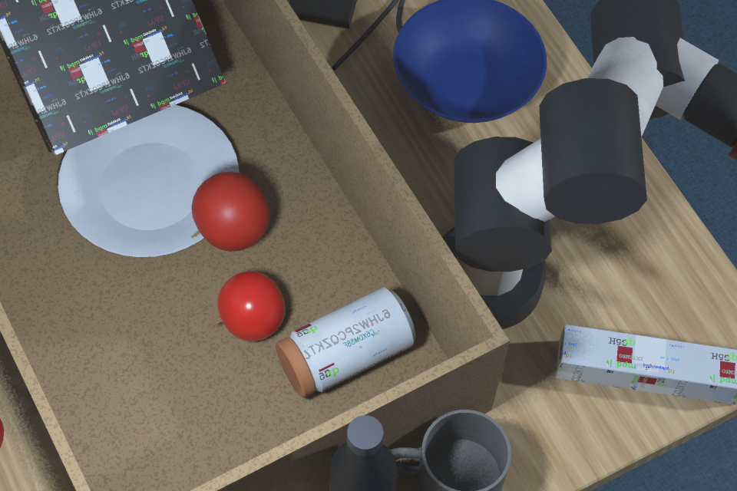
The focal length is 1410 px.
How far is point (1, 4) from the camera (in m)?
1.44
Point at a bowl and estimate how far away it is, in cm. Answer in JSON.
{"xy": [470, 59], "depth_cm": 162.9}
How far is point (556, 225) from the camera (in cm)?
153.2
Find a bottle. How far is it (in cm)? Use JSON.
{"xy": [363, 459], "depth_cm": 118.6}
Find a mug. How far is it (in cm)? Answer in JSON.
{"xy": [460, 454], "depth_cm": 140.1}
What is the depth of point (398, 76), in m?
1.56
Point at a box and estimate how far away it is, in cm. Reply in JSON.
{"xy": [648, 364], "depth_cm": 141.1}
